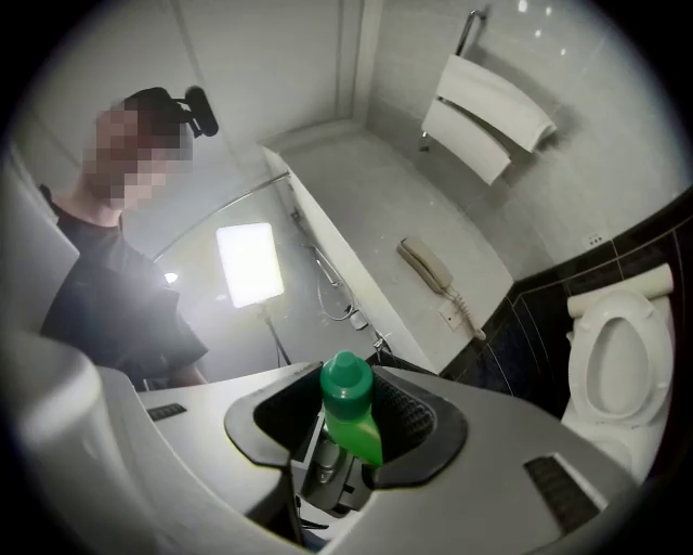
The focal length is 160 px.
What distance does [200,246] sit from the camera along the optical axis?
92.2 centimetres

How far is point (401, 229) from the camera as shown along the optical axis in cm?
59.9

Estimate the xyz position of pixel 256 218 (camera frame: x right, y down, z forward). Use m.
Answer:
(-0.697, -0.446, 1.077)

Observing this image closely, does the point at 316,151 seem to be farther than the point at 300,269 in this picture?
No

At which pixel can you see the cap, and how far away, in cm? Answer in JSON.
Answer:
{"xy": [348, 378], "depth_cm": 8.6}

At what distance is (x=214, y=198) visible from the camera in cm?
74.6

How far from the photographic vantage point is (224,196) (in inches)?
30.78

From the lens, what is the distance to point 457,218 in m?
0.641

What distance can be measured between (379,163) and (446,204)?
39.0 cm

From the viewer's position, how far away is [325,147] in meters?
0.747

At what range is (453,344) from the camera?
0.477 m

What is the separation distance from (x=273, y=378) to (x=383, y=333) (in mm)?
790

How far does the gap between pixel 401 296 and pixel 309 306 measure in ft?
2.277

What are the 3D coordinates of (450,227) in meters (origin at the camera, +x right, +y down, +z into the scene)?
(0.435, -0.221, 0.621)

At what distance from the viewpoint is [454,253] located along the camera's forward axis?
1.911 ft

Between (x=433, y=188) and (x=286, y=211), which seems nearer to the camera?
(x=433, y=188)

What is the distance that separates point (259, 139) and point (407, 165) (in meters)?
0.793
